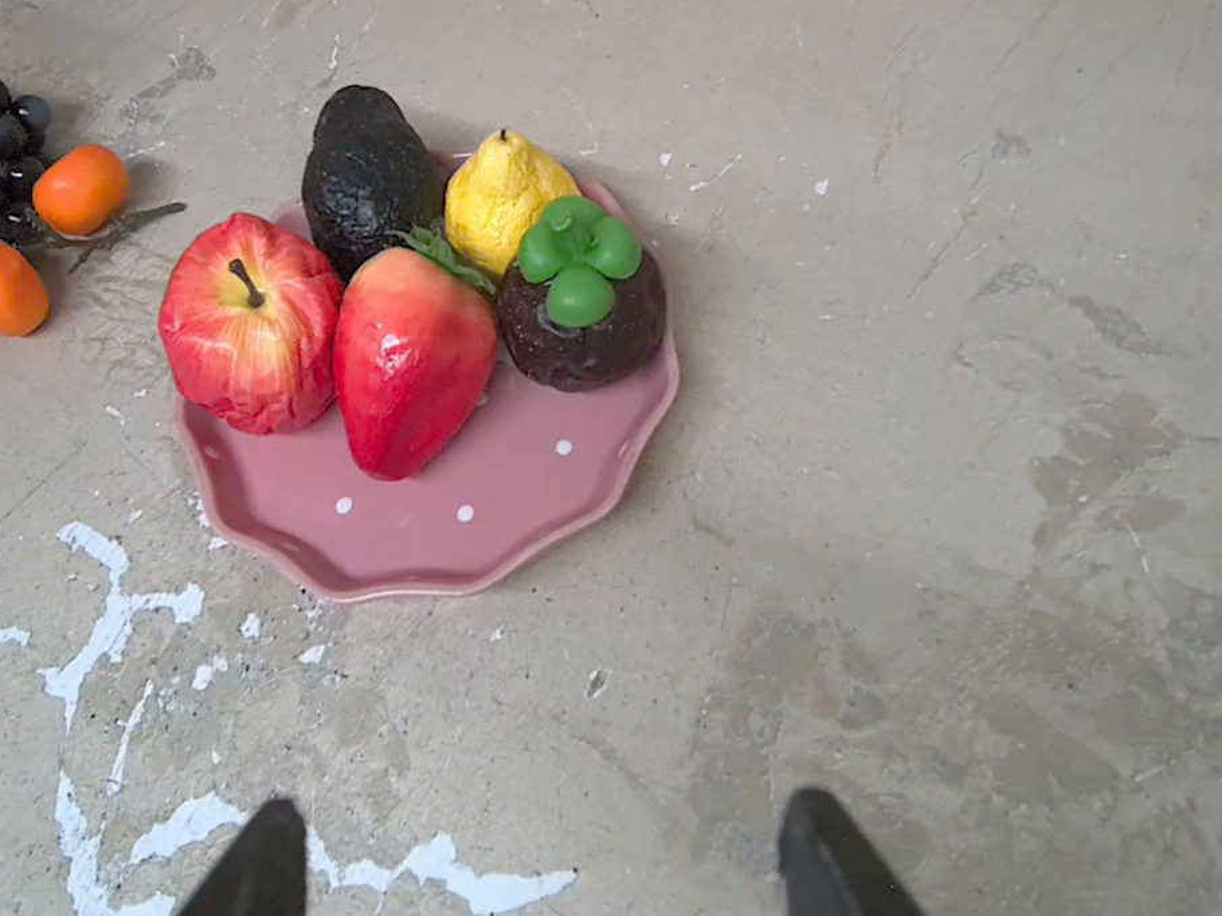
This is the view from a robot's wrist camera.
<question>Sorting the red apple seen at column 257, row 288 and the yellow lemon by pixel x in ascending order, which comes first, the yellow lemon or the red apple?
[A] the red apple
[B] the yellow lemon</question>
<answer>A</answer>
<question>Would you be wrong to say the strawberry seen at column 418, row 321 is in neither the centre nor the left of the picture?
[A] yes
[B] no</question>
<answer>A</answer>
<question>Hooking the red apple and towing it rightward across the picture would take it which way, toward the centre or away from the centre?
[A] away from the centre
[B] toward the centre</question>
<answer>B</answer>
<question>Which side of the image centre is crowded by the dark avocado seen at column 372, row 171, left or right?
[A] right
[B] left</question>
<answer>B</answer>
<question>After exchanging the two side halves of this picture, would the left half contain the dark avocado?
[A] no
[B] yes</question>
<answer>A</answer>
